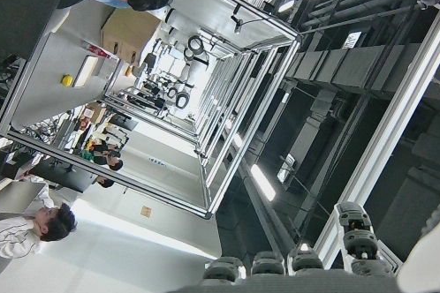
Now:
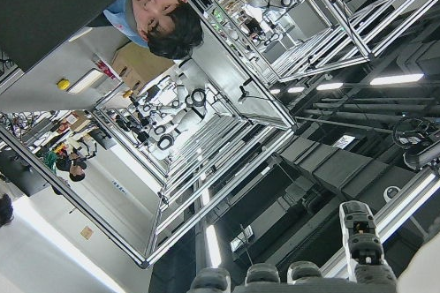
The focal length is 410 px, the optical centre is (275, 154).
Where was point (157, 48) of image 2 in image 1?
[138, 4]
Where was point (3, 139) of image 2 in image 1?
[38, 150]
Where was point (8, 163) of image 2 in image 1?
[51, 171]
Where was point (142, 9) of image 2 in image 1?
out of view
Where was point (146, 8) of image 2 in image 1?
out of view
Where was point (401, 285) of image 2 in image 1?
on the gripper
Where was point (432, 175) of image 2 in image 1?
out of view
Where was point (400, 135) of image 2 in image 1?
out of view
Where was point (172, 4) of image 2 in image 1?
out of view
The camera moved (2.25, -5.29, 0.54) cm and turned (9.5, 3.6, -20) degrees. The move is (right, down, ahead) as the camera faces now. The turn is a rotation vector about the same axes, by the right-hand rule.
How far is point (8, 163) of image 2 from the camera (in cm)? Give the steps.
Match in image 1: (51, 171)
Lens distortion: small
Corrected for the turn = (51, 171) rotated by (-9.5, -3.6, 20) degrees = (12, 154)
Shift in y = 154 − 163 = -9 px, too small to triangulate
Depth ≈ 227.3 cm
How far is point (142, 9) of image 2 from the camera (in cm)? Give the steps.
Match in image 1: out of view, so can't triangulate
Depth ≈ 129.7 cm
